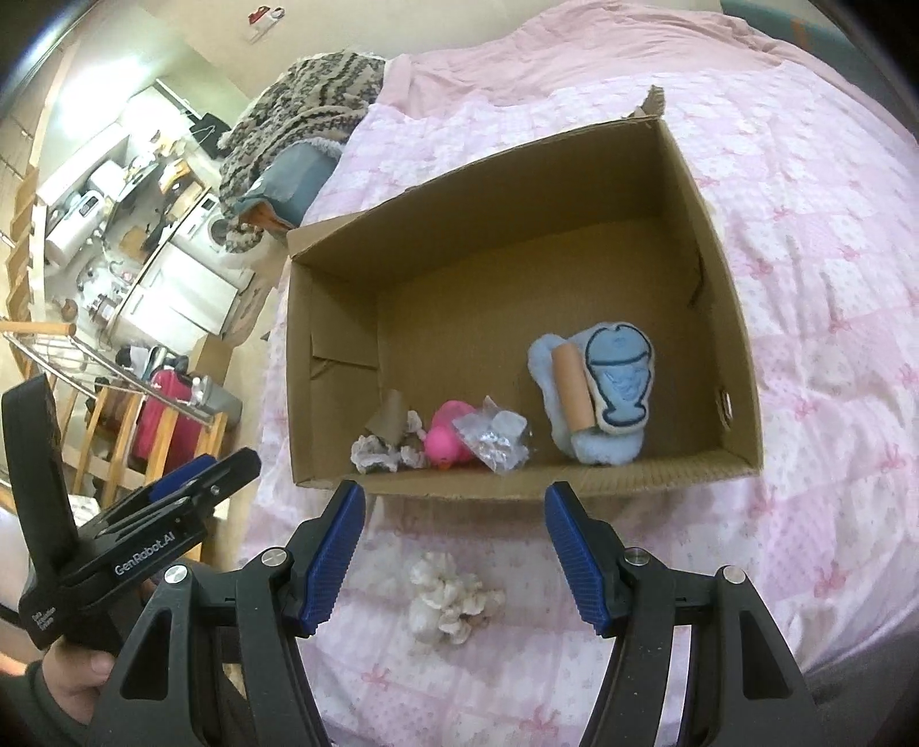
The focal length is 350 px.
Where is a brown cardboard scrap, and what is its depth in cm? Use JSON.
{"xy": [391, 420], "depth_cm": 29.4}
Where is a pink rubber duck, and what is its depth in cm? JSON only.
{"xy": [451, 440], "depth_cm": 24.8}
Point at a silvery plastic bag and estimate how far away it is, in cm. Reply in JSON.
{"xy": [494, 440], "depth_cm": 22.5}
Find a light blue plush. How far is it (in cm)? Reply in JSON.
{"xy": [598, 397], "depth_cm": 18.4}
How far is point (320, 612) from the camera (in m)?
0.069
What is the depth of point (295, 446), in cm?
23.9
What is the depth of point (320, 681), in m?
0.213
